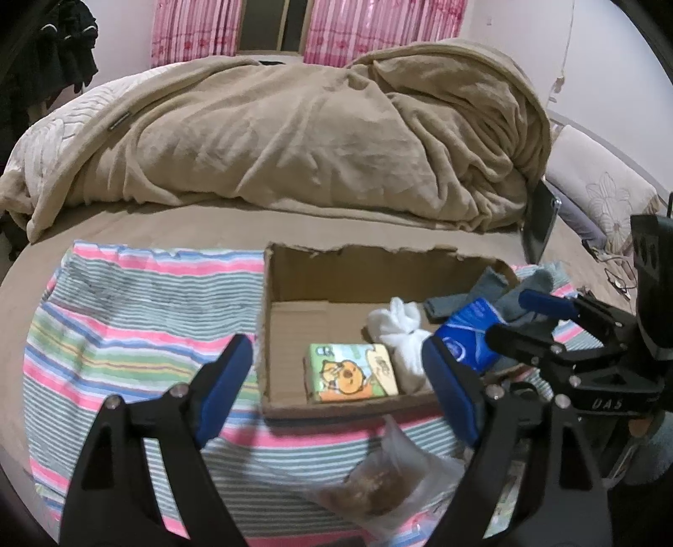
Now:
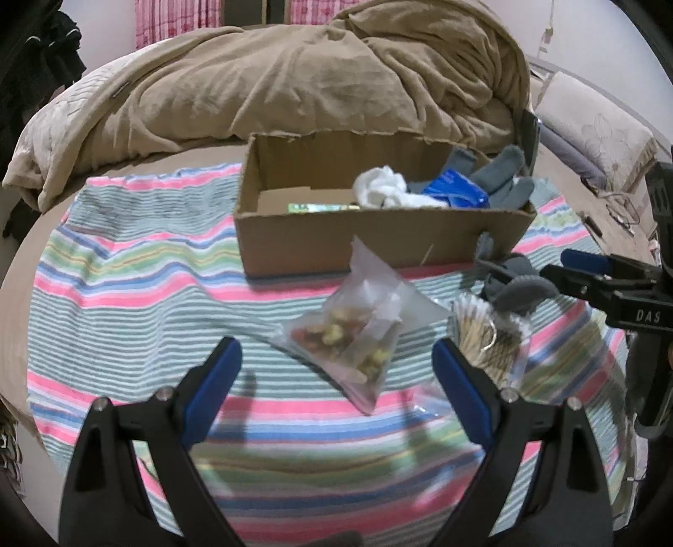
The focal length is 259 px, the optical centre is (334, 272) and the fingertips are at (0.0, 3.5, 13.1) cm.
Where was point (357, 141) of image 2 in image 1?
[387, 257]
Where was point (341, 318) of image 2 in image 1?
[367, 489]
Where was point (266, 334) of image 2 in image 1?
[288, 485]
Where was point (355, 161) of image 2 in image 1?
[380, 274]
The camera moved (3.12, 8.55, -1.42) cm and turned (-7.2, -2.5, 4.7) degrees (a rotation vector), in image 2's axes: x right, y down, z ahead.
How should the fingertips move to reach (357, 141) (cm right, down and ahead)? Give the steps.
Match in image 1: (387, 257)
Lens distortion: too large to triangulate
Depth by eye ≈ 23.2 cm
Right of the camera ≈ 2.2 cm
Down from the camera ≈ -13.0 cm
From the fingertips = (right, down, depth) - fingertips = (2.2, -13.0, 23.2) - (0.0, 3.5, 13.1) = (2.2, -16.5, 10.1) cm
Between the fingers? no
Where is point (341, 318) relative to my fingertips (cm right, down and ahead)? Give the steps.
Match in image 1: (367, 489)
Lens distortion: too large to triangulate
Depth by eye ≈ 12.6 cm
Right of the camera = (x - centre x) · depth / focal length = (341 - 334) · 12.6 / 259 = 0.3 cm
Down from the camera = (y - centre y) · depth / focal length = (318 - 272) · 12.6 / 259 = 2.2 cm
From the fingertips = (right, down, depth) - fingertips = (0.3, 2.2, 12.6) - (0.0, 3.5, 13.1) = (0.3, -1.3, -0.5) cm
Between the fingers? maybe
